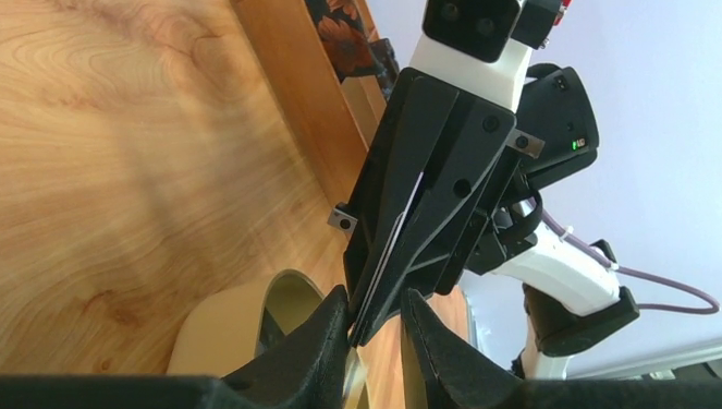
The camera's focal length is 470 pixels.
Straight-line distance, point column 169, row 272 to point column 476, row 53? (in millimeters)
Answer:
About 172 millimeters apart.
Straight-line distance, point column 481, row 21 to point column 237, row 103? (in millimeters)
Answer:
About 160 millimeters apart.
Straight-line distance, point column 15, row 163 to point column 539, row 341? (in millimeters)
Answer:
About 536 millimeters apart.
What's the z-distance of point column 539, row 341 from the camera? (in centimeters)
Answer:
54.1 centimeters, roughly.
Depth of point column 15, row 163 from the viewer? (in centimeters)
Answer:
Looks like 14.7 centimeters.
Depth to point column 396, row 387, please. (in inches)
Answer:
I'd estimate 16.3 inches.
